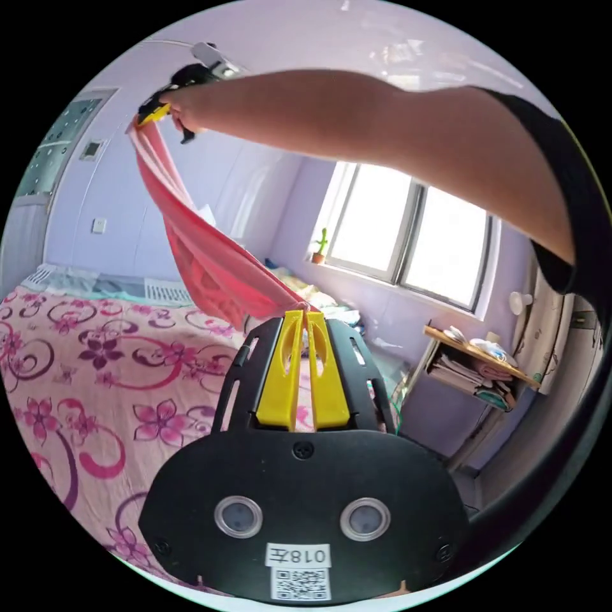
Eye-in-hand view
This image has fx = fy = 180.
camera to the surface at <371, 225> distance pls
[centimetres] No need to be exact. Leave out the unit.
130

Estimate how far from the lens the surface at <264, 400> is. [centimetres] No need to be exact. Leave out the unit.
7

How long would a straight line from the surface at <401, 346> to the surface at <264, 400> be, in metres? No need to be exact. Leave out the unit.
1.21

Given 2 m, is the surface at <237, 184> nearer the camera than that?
Yep.

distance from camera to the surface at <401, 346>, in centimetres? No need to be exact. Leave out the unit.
108

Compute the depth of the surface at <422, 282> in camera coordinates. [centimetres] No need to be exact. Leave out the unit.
123

